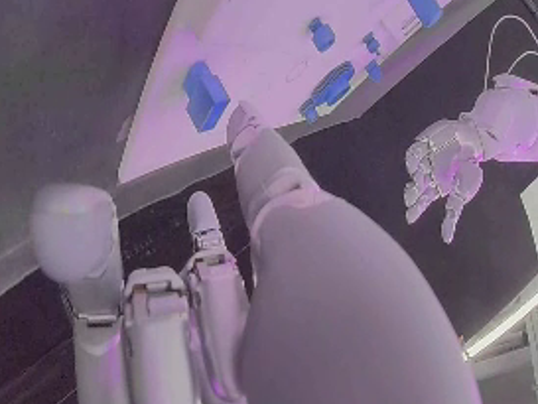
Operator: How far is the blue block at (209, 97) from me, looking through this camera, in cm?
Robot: That's 12.2 centimeters.
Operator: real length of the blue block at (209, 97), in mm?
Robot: About 30 millimeters, I think.
